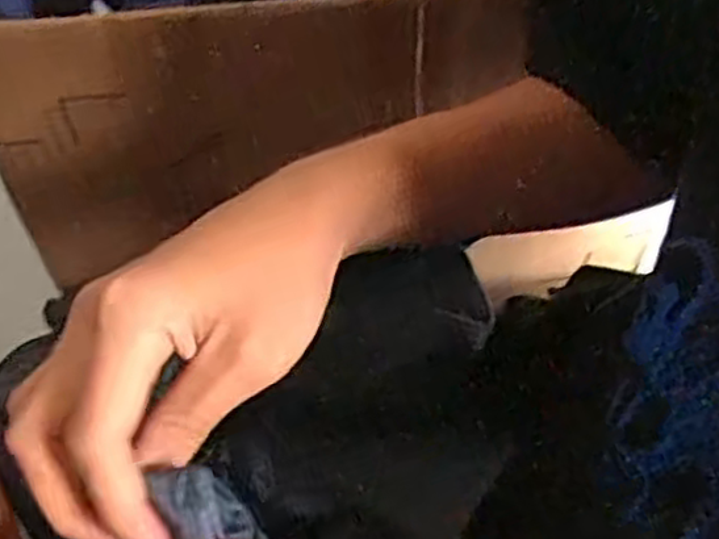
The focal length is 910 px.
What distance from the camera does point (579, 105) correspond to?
1.268 ft

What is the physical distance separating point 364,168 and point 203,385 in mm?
102

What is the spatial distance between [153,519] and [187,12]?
239mm

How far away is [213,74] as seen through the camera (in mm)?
441

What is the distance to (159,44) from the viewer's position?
41.9 cm

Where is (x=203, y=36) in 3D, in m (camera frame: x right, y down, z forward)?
(-0.074, -0.109, 0.420)

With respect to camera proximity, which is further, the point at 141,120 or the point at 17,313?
the point at 17,313

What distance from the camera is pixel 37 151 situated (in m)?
0.47

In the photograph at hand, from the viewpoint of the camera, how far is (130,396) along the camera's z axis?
0.26 meters

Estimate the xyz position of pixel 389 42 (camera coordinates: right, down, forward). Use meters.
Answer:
(0.014, -0.109, 0.438)

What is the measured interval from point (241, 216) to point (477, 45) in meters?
0.19

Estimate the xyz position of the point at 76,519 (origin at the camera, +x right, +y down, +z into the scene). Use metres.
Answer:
(-0.088, 0.077, 0.276)

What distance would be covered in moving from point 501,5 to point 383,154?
5.17 inches

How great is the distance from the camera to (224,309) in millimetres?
282

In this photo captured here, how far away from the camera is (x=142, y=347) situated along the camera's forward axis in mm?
265

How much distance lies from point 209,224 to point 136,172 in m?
0.20

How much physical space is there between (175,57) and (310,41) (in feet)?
0.21

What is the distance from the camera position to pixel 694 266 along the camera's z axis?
0.42m

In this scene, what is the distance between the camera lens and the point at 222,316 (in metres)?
0.28
